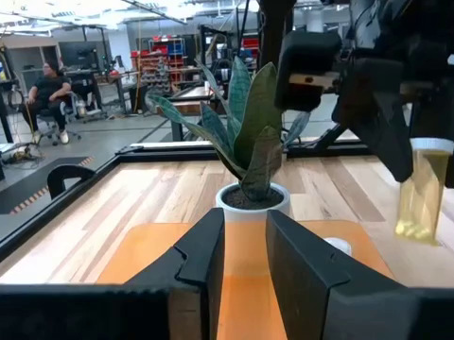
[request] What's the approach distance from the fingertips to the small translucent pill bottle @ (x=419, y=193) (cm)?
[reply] 8.8
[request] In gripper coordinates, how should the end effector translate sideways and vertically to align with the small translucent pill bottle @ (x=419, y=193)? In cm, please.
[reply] 12.0 right; 2.5 down
